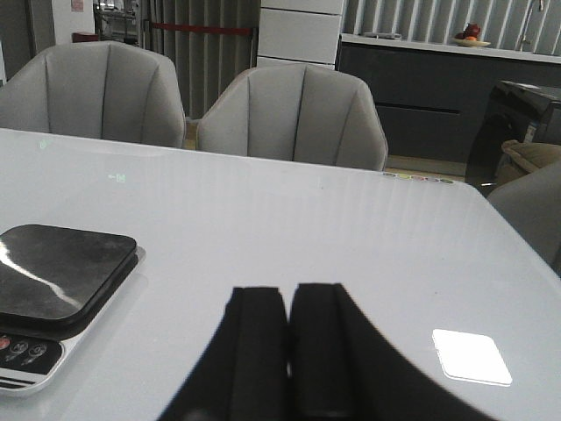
What distance is the spot at (203, 157) from the camera at?
(1) 169.8 centimetres
(2) 86.8 centimetres
(3) 44.4 centimetres
Answer:
(2) 86.8 centimetres
What's the 3D distance the spot at (203, 157) to the spot at (24, 280)?
(1) 96.1 centimetres
(2) 51.9 centimetres
Answer:
(2) 51.9 centimetres
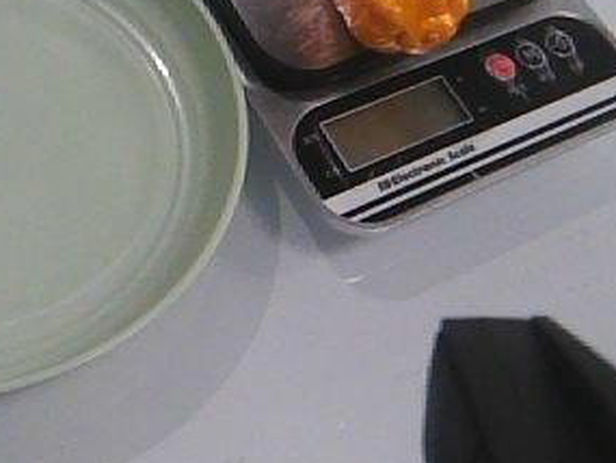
What distance is the spot at (327, 63) from the camera at?
(1) 79.8 centimetres
(2) 36.6 centimetres
Answer:
(2) 36.6 centimetres
What's the 3D distance the spot at (515, 135) to the spot at (472, 457)?
(1) 29.9 centimetres
(2) 15.5 centimetres
Answer:
(1) 29.9 centimetres
